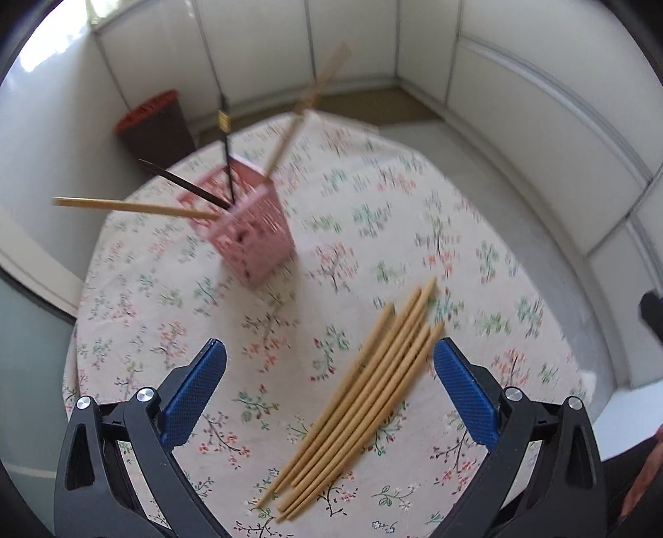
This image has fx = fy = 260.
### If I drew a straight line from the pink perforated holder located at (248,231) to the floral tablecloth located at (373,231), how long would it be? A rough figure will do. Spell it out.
fourteen centimetres

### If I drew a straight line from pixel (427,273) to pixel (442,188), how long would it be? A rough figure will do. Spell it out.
fourteen centimetres

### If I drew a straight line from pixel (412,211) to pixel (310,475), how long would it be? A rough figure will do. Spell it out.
thirty centimetres

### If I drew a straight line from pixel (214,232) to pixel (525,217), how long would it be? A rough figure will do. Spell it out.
eighty-two centimetres

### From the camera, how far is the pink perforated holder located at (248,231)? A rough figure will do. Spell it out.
twenty centimetres

